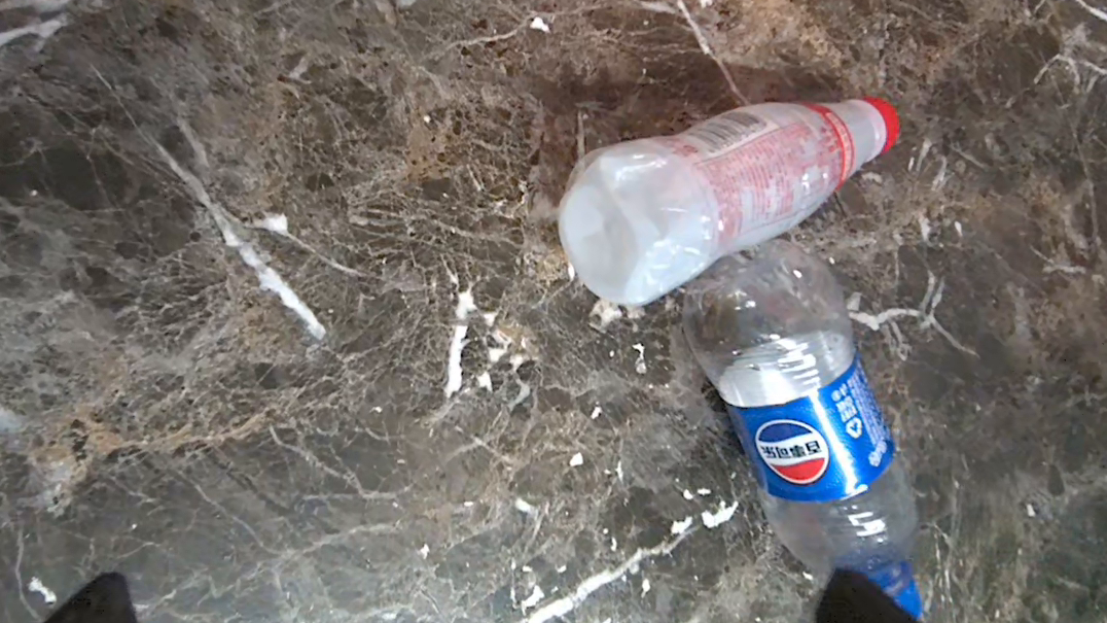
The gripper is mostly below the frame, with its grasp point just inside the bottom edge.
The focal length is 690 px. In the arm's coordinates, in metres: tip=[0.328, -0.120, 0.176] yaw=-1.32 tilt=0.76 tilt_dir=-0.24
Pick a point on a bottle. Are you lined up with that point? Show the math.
Bottle: pixel (671, 201)
Where the gripper would land if it went straight down: (267, 457)
Gap right in the picture ≈ 0.122 m
Gap up in the picture ≈ 0.082 m
Picture right, in the arm's axes = (cos(yaw), sin(yaw)) = (cos(-1.32), sin(-1.32)) = (0.248, -0.969)
Picture up, in the arm's axes = (-sin(yaw), cos(yaw)) = (0.969, 0.248)
Move = gap right · picture right + gap up · picture up = 0.122 · (0.248, -0.969) + 0.082 · (0.969, 0.248) = (0.110, -0.098) m
Target = tip + move = (0.328, -0.120) + (0.110, -0.098) = (0.438, -0.218) m
Distance to move = √(0.110² + (-0.098)²) = 0.147 m
Lined up (within 0.02 m)? 0.147 ≥ 0.02, so no
